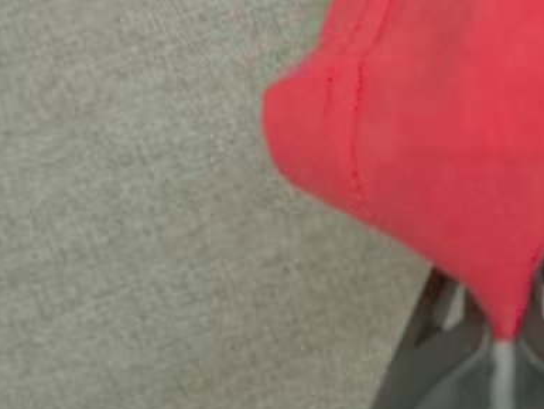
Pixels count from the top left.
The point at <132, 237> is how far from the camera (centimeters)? 19.3
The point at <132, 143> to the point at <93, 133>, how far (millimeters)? 10
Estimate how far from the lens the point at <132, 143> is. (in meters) 0.194
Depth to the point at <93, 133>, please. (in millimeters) 196
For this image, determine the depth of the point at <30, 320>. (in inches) 7.7
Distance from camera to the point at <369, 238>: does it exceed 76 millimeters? yes
